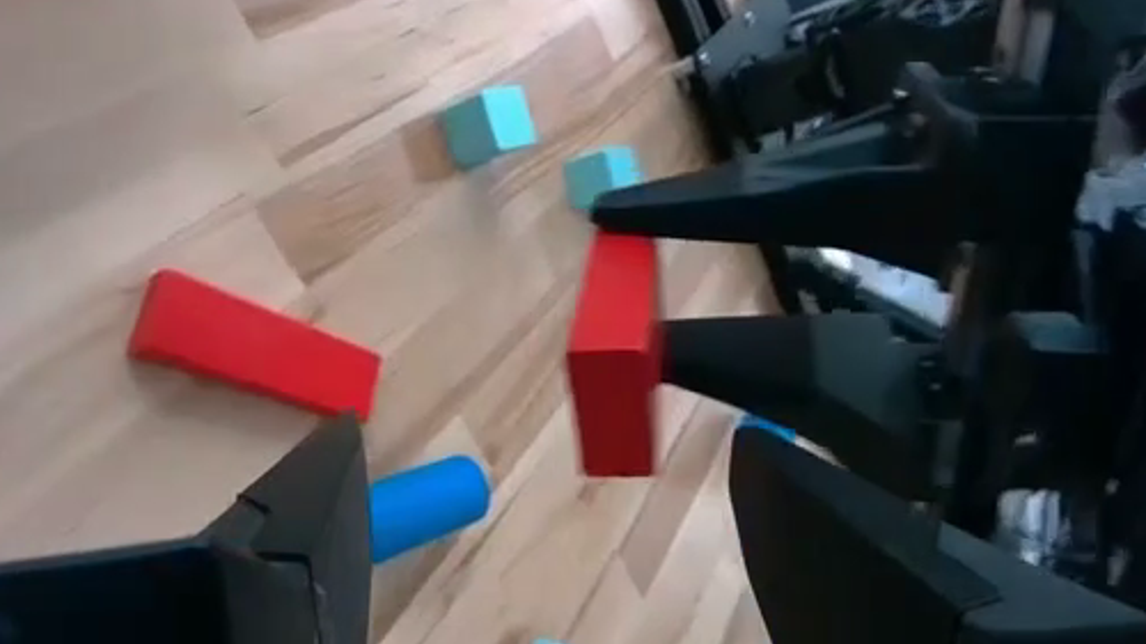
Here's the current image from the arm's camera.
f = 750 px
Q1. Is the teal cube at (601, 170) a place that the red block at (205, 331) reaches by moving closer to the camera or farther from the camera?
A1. Farther.

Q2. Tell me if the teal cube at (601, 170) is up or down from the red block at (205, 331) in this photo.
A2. Up.

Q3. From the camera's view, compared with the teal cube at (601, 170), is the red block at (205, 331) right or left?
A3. Left.

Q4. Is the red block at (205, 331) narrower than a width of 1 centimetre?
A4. Nope.

